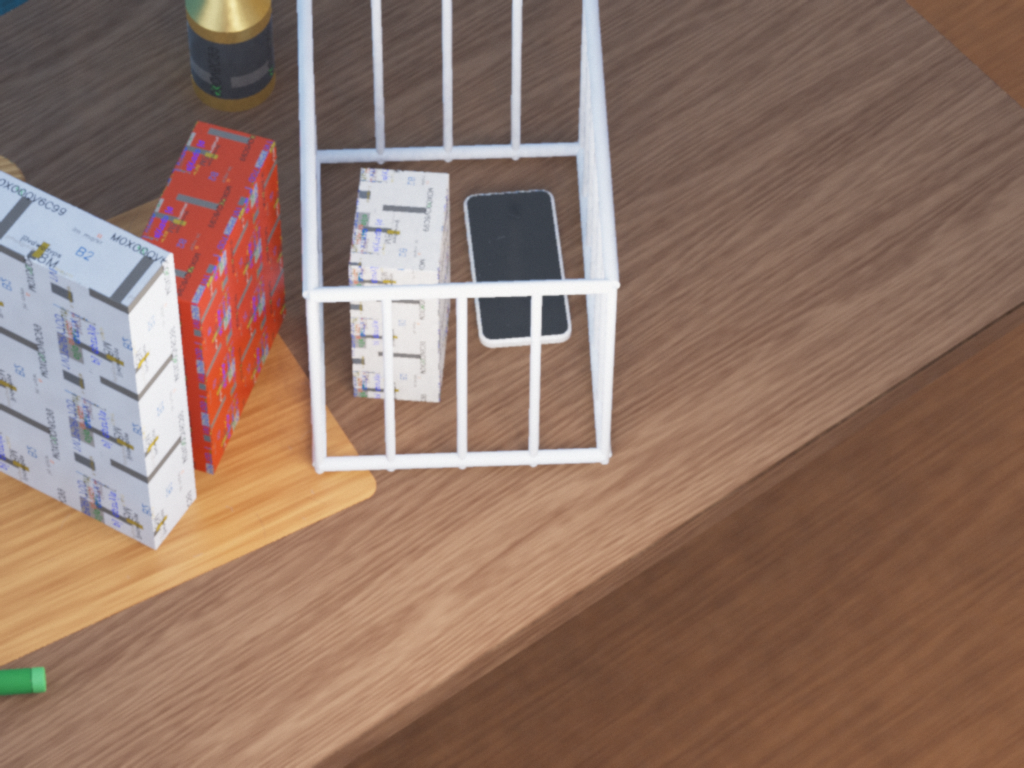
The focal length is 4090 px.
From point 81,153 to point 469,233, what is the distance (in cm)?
31.7

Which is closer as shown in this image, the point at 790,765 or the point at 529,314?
the point at 529,314

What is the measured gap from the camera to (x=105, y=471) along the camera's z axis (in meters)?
2.937

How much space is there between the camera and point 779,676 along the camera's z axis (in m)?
3.710

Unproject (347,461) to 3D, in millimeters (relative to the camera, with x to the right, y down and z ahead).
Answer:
(-122, 57, 3019)

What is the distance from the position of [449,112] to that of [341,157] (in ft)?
0.322

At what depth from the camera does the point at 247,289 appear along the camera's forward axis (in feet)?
9.774

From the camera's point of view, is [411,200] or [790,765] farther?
[790,765]

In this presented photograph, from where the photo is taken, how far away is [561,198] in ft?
10.443

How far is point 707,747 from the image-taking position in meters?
3.665

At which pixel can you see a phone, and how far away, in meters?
[516, 253], 3.139 meters

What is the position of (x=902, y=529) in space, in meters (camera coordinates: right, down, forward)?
(0.364, 0.135, 3.806)

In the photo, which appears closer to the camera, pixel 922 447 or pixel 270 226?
pixel 270 226

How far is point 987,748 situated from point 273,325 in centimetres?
91.9

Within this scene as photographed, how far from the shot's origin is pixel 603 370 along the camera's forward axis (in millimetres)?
3022

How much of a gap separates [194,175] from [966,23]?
1.444 metres

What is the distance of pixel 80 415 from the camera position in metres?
2.896

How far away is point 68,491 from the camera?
2991 mm
